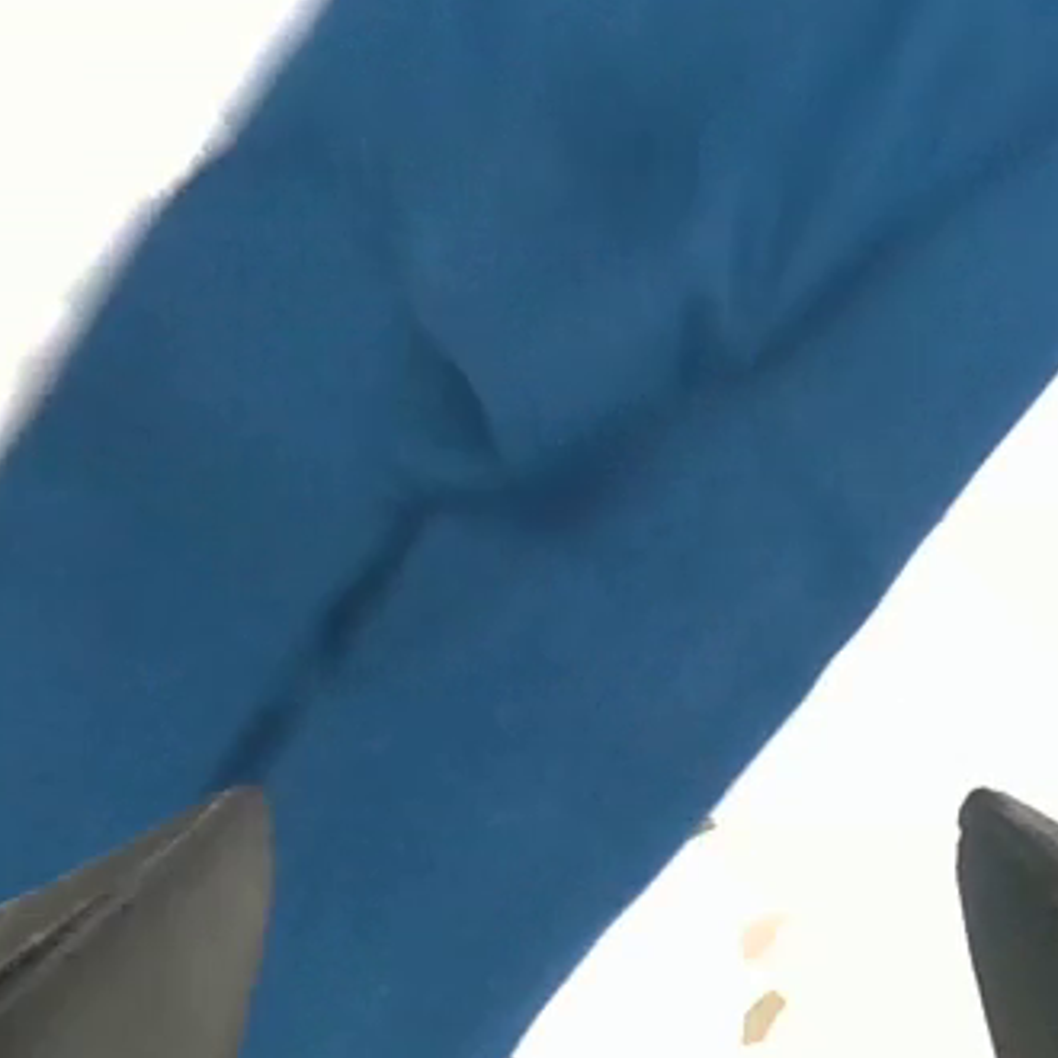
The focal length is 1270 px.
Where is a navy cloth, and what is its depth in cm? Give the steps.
Location: (492, 440)
Edge pixels: (127, 264), (766, 743)
Span in the image = sqrt((766 - 127)^2 + (743 - 264)^2) = 799 px
True span: about 19.9 cm
Depth = focal length * true span / span in the image = 1270 * 19.9 / 799 = 31.6 cm
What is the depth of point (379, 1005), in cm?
33.1
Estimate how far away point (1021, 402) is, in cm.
31.3
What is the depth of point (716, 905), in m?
0.334
